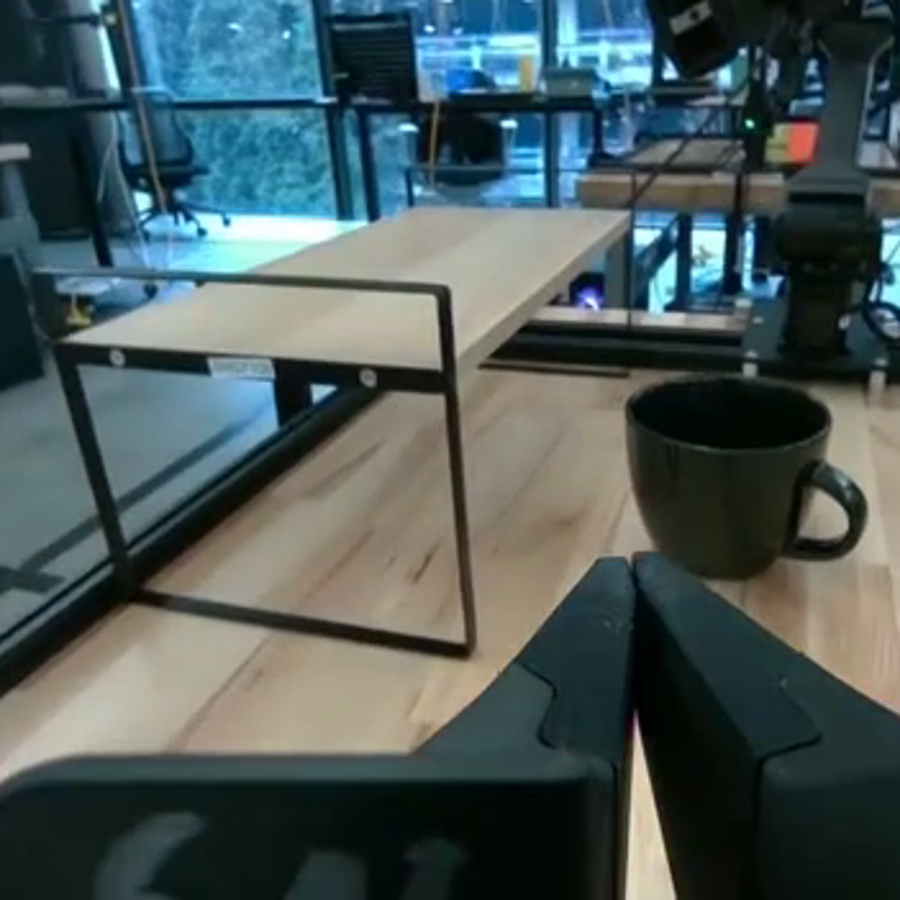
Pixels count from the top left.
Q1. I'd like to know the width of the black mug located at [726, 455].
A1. 3.9 in

